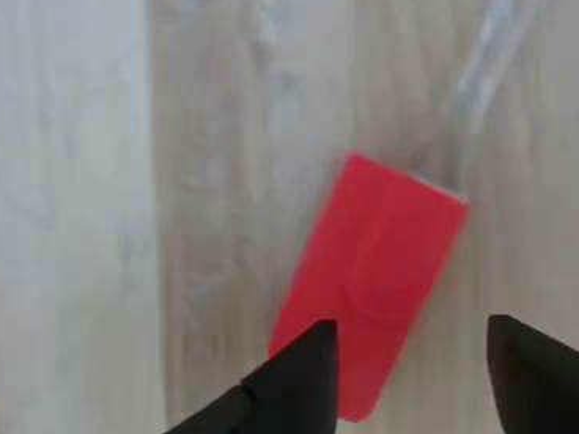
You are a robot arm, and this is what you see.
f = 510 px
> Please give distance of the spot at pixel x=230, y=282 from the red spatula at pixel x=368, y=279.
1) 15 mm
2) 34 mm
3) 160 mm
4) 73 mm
2
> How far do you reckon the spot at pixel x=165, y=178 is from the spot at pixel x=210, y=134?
15 mm
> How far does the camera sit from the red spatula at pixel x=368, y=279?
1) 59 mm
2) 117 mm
2
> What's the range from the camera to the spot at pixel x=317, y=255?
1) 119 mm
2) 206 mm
1
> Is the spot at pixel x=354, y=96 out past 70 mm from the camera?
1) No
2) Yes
2
